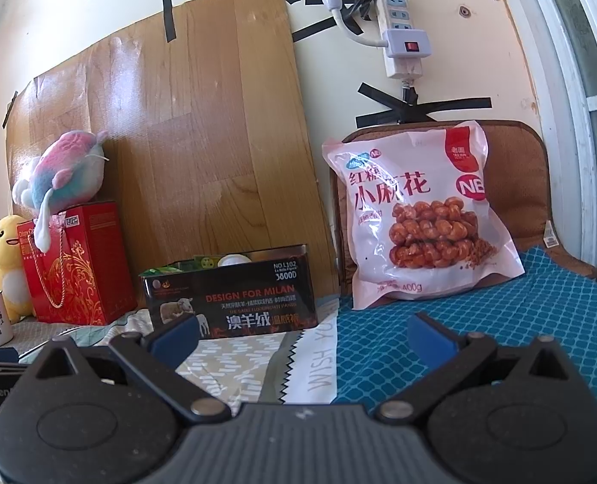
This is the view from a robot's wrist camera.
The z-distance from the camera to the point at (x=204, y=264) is 44 cm.
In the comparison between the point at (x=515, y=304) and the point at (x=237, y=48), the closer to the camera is the point at (x=515, y=304).
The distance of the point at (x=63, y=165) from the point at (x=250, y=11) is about 39 cm.
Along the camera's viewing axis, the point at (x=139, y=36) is 46 cm out.
